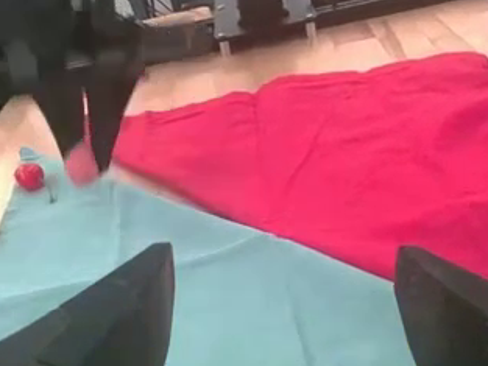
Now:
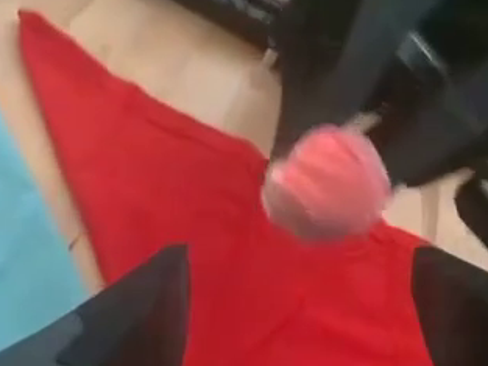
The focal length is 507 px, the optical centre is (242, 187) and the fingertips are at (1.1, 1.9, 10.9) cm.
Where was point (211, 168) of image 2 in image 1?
[219, 117]
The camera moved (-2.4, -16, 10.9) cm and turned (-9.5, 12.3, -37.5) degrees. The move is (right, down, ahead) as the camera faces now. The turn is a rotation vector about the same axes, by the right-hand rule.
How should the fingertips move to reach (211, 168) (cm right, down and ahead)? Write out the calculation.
In image 1: (219, 117)
Lens distortion: small
Corrected for the turn = (219, 117) rotated by (9.5, -12.3, 37.5) degrees = (191, -4)
Disparity in y = -4 − 168 = -172 px
Pixels from centre = -4 − 187 = -191 px
Depth = (focal length × move down − pixels from centre × move ahead) / disparity = (507 × (-16) − (-191) × 10.9) / (-172) = (-8112 − (-2081.9)) / (-172) = -6030.1 / (-172) = 35.1 cm
Right of the camera = (x − centre x) × depth / focal length = (211 − 242) × 35.1 / 507 = -2.1 cm
Down from the camera = (y − centre y) × depth / focal length = (168 − 187) × 35.1 / 507 = -1.3 cm
Offset = (right, down, depth) − fingertips = (-2.1, -1.3, 35.1) − (1.1, 1.9, 10.9) = (-3.2, -3.2, 24.2) cm
Would the fingertips close on that exact spot? no
